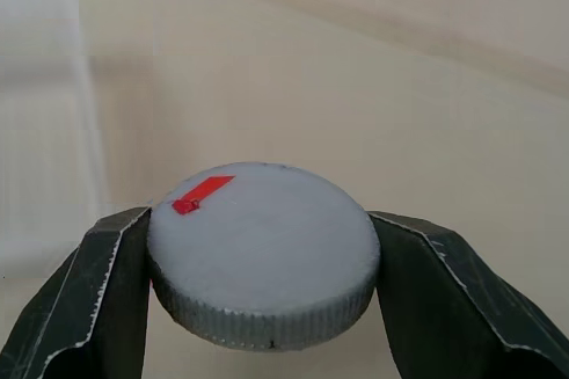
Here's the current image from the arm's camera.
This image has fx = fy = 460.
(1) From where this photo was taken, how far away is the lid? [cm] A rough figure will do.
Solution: 9
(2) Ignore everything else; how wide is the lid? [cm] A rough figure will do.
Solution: 4
